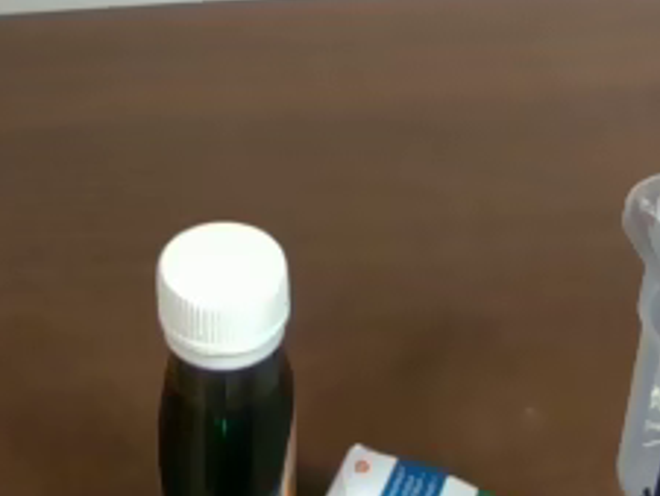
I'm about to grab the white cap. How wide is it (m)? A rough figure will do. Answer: Around 0.03 m across.
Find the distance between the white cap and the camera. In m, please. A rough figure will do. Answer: It's roughly 0.21 m from the lens.
